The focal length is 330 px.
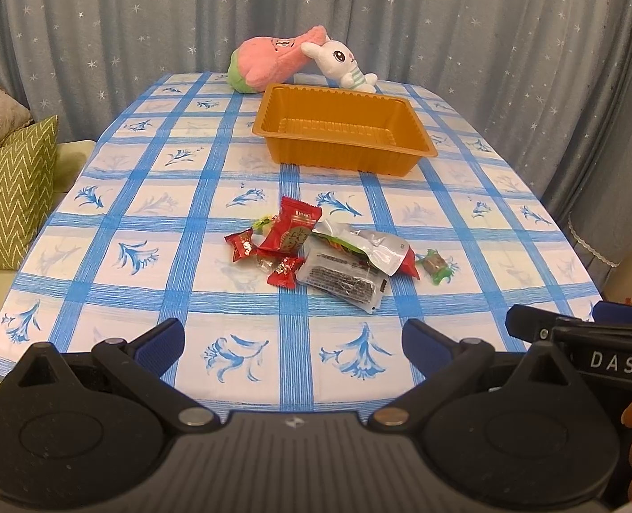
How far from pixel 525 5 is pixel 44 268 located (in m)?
1.43

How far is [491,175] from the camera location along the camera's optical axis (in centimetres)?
55.4

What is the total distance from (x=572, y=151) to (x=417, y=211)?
122.7 centimetres

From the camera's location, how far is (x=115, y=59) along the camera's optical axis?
752 mm

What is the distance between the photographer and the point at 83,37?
2.109 ft

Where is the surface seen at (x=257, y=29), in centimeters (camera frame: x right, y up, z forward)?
(-16.4, 67.0, 80.7)

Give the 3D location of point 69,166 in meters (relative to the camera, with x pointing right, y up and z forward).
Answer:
(-0.778, 0.279, 0.814)

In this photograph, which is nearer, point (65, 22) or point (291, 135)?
point (291, 135)

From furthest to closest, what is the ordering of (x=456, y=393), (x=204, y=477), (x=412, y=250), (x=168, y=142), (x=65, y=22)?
(x=65, y=22) → (x=168, y=142) → (x=412, y=250) → (x=456, y=393) → (x=204, y=477)

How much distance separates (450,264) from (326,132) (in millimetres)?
334

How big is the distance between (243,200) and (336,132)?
0.26 meters

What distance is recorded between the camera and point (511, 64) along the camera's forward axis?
909 millimetres

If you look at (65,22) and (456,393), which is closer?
(456,393)

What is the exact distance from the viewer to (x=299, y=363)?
0.28 m

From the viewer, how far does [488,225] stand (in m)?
0.45

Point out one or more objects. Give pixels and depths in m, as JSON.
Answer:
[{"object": "white rabbit", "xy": [343, 63], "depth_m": 0.624}, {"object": "blue-checked table", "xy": [195, 208], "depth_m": 0.401}, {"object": "green-wrapped candy", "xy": [436, 266], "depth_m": 0.359}, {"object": "red packet", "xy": [294, 229], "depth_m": 0.320}, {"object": "silver pouch", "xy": [369, 247], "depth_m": 0.347}, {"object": "empty orange tray", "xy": [348, 154], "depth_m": 0.463}]

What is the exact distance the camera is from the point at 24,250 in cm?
61.8

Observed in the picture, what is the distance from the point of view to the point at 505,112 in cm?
105.3
